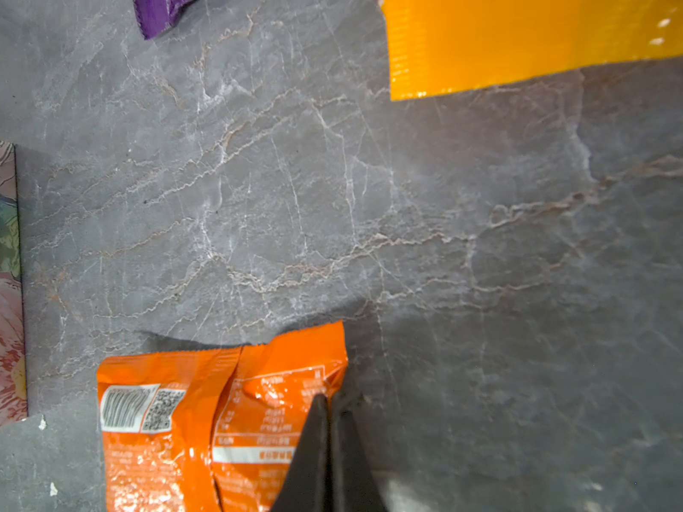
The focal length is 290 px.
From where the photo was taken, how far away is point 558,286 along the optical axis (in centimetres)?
8.5

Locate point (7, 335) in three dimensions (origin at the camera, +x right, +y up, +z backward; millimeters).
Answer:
(-245, -54, -203)

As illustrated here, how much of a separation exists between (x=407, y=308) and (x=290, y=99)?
0.305ft

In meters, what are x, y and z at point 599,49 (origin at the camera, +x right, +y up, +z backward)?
(0.057, 0.043, -0.065)

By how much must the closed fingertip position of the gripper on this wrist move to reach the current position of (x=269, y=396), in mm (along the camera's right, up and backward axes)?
(-20, 1, -7)

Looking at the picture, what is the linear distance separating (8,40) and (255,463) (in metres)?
0.393

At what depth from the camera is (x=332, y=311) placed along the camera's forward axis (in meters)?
0.112

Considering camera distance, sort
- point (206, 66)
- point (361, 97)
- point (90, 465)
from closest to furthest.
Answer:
1. point (361, 97)
2. point (206, 66)
3. point (90, 465)

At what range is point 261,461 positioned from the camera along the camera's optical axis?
95 mm

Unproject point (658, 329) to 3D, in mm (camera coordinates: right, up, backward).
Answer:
(79, -17, -77)

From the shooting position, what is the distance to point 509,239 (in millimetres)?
89

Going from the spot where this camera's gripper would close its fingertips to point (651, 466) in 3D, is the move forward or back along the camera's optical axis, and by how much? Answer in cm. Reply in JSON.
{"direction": "back", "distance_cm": 1.8}

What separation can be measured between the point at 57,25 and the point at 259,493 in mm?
322

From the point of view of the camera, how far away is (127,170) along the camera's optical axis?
0.165 meters

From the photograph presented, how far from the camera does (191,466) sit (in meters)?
0.100

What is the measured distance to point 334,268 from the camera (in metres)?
0.112

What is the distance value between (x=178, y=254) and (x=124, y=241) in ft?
0.158

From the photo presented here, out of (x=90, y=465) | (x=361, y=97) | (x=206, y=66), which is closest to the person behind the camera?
(x=361, y=97)

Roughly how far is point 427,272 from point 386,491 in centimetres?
7.2

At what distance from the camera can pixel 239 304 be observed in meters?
0.130

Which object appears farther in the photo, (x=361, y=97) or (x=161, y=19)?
(x=161, y=19)

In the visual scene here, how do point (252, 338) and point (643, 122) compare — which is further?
point (252, 338)

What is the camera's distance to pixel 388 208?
0.104m

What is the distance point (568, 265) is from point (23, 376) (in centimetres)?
33.5

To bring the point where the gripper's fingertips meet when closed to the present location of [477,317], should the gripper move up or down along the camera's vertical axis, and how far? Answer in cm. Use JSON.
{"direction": "up", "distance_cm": 3.0}

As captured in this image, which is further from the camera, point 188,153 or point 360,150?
point 188,153

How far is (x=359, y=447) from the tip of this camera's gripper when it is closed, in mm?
25
